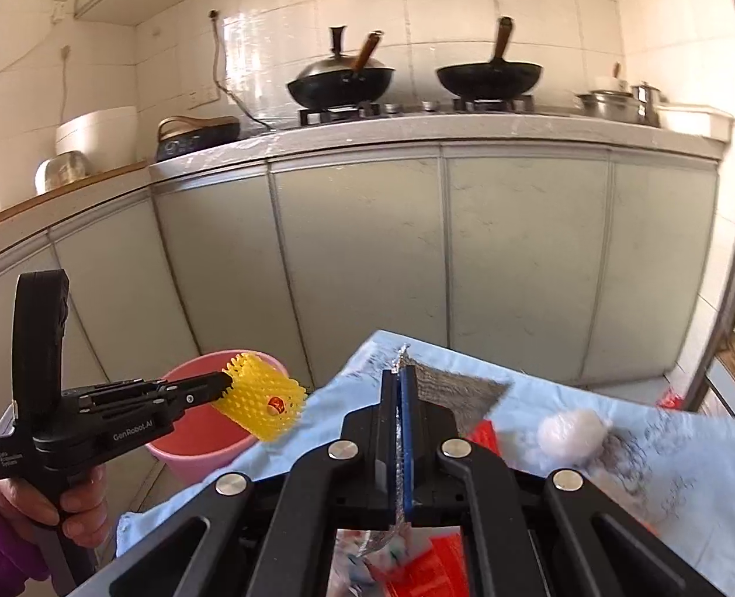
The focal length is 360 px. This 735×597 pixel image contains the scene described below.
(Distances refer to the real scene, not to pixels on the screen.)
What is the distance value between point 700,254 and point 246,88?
5.502ft

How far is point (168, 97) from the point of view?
1.255 m

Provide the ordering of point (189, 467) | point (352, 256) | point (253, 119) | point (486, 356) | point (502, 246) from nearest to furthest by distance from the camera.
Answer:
point (189, 467) → point (502, 246) → point (352, 256) → point (486, 356) → point (253, 119)

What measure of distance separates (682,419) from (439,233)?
0.623 metres

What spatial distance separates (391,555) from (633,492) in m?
0.233

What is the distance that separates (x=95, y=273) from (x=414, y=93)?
1150 mm

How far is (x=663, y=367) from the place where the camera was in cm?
85.2

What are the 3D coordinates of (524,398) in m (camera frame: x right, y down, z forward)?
(0.177, 0.116, 0.372)

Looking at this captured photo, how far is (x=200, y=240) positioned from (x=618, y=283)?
1.114 m

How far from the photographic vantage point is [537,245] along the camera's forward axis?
76.1 centimetres

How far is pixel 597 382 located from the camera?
0.912 m

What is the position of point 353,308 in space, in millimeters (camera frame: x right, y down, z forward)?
(-35, 24, 914)

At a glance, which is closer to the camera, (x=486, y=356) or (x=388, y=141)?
(x=388, y=141)

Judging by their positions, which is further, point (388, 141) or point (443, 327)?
point (443, 327)

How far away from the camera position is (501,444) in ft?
1.081

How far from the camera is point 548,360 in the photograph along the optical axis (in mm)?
898

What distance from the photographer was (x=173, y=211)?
0.869 metres

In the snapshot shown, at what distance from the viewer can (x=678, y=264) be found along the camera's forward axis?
702 millimetres

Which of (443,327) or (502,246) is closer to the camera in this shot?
(502,246)

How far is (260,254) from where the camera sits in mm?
886

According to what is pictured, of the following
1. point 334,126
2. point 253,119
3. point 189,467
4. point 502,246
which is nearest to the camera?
point 189,467

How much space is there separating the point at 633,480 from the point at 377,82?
102.4cm

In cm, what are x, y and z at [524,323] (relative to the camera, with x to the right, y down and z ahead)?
(40.2, 6.8, 86.0)
